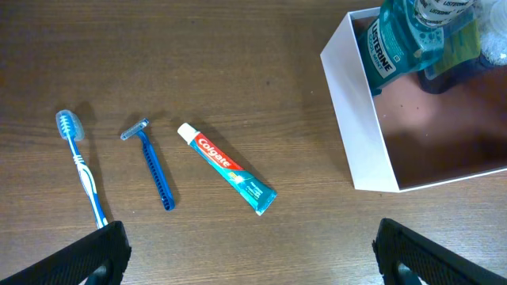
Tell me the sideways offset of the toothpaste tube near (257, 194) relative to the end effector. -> 0.5 cm right
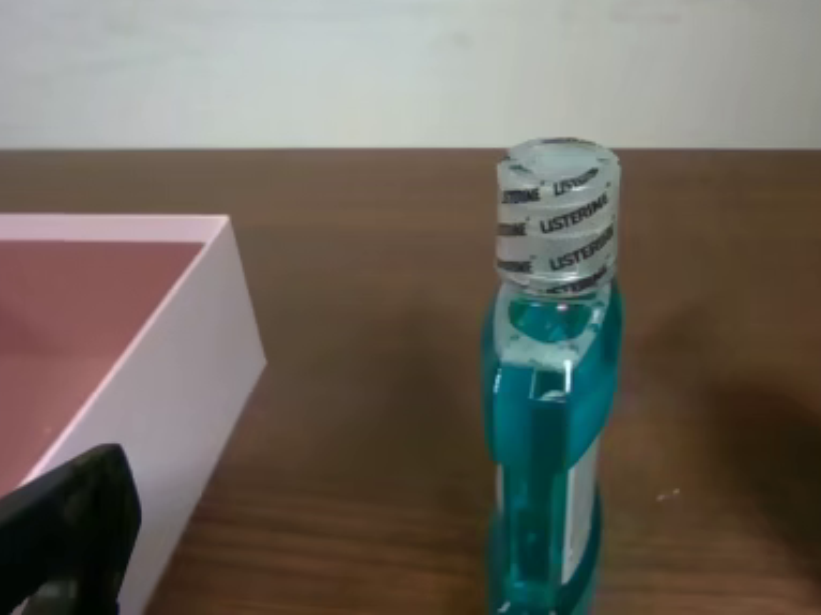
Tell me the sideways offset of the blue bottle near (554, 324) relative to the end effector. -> 1.9 cm right
